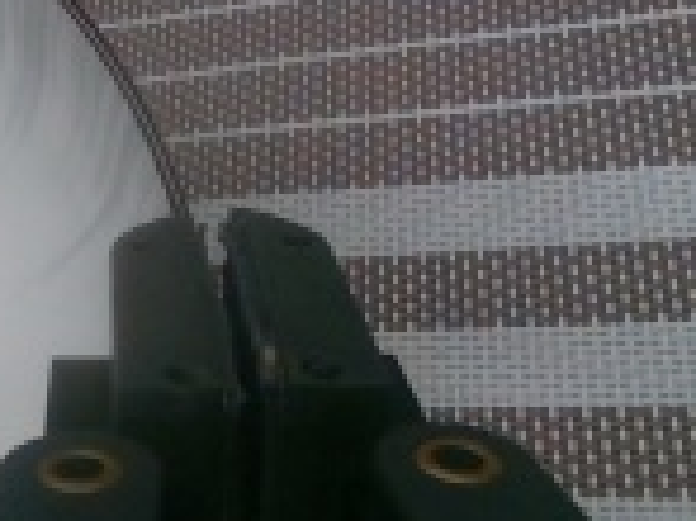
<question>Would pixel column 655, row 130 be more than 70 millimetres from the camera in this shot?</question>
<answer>Yes</answer>
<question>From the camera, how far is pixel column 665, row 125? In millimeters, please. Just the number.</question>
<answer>161</answer>
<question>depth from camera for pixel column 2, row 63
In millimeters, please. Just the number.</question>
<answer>156</answer>
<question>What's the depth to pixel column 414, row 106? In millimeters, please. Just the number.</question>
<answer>169</answer>
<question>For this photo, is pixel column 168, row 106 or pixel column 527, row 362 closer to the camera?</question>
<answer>pixel column 527, row 362</answer>
